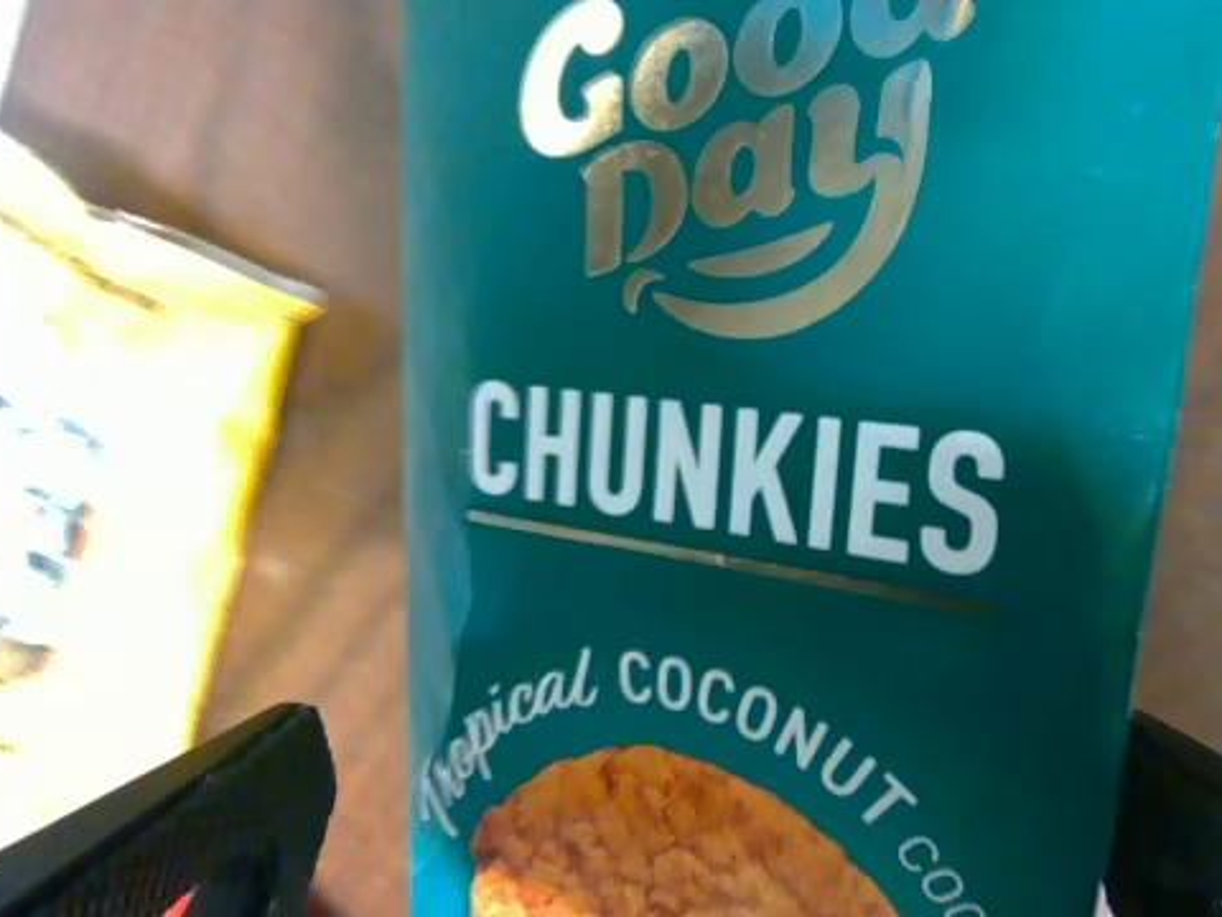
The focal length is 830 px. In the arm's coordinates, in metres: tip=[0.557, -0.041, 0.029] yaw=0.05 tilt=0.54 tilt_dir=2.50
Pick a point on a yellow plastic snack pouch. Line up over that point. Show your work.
Yellow plastic snack pouch: pixel (87, 373)
Spot straight below the gripper: (693, 752)
Error right in the picture ≈ -0.125 m
Error up in the picture ≈ 0.041 m
Picture right, in the arm's axes = (cos(yaw), sin(yaw)) = (cos(0.05), sin(0.05)) = (0.999, 0.050)
Picture up, in the arm's axes = (-sin(yaw), cos(yaw)) = (-0.050, 0.999)
Move = error right × picture right + error up × picture up = -0.125 × (0.999, 0.050) + 0.041 × (-0.050, 0.999) = (-0.127, 0.035) m
Target = tip + move = (0.557, -0.041) + (-0.127, 0.035) = (0.430, -0.006) m
Length of the move = √((-0.127)² + 0.035²) = 0.132 m
Lined up to begin with (within 0.02 m)? 0.132 ≥ 0.02, so no
